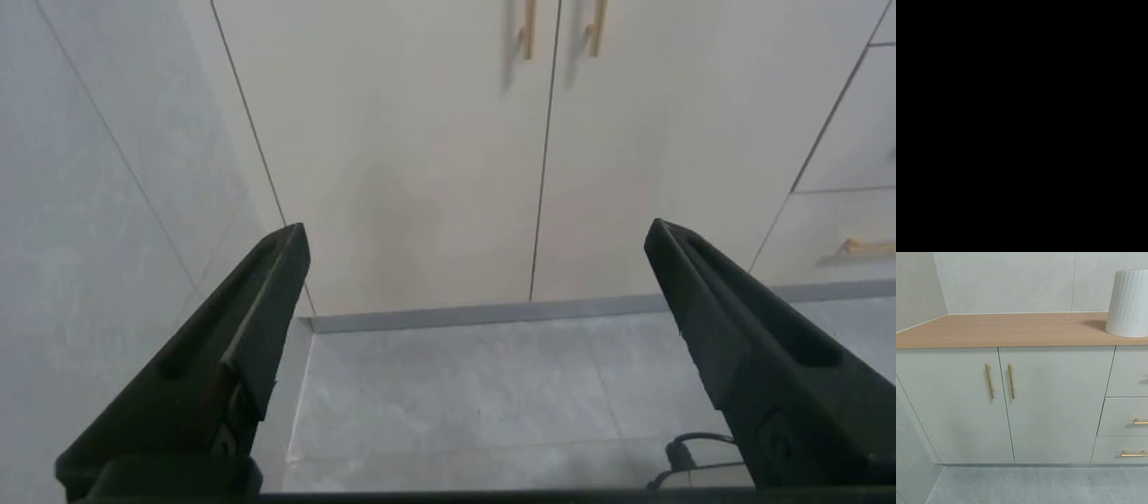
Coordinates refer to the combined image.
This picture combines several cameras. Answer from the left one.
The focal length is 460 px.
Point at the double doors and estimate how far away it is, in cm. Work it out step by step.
Location: (420, 140)
Endpoints: (264, 157), (804, 157)
Size in the image = 804 - 264 = 540 px
Physical size: about 83.0 cm
Depth = focal length * physical size / size in the image = 460 * 83.0 / 540 = 70.7 cm
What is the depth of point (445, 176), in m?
0.693
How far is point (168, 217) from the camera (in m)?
0.492
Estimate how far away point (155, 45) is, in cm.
48.4
